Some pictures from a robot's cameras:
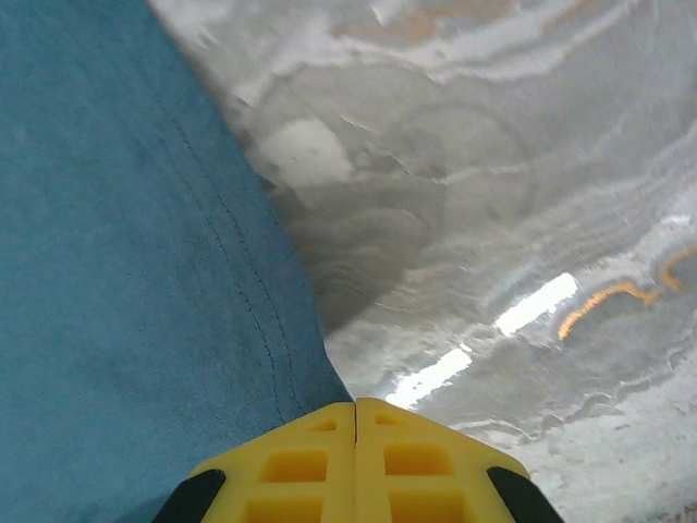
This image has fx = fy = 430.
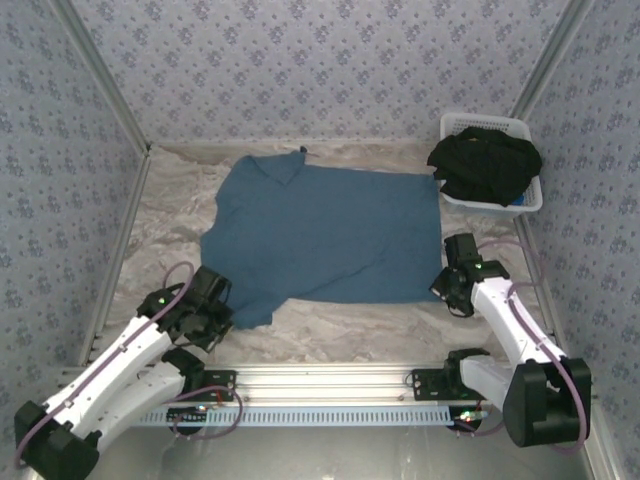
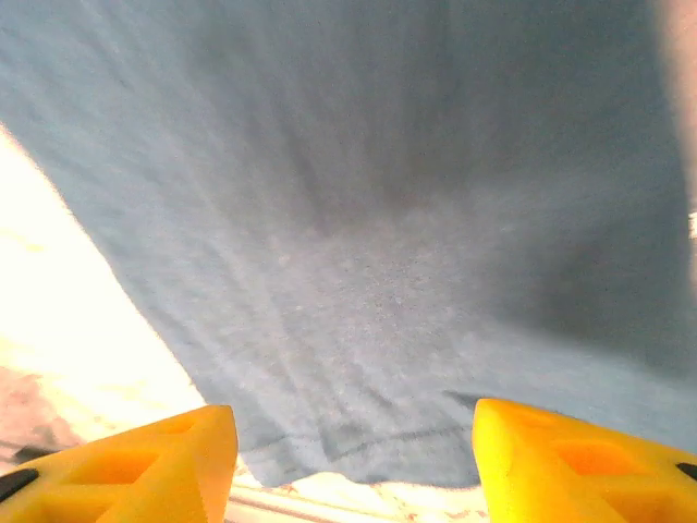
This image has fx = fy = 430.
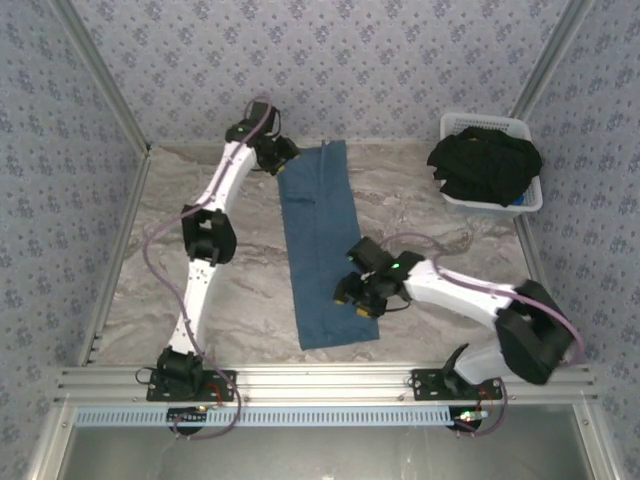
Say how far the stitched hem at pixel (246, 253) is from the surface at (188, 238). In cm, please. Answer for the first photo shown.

I'd say 2.0 centimetres.

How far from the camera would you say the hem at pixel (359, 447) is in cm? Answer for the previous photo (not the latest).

18.7 centimetres, roughly.

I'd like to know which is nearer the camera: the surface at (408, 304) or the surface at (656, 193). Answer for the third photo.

The surface at (656, 193) sits closer.

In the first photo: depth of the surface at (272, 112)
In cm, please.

About 12.6 centimetres from the camera.

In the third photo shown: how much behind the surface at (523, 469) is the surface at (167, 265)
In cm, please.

Close to 11.0 centimetres.

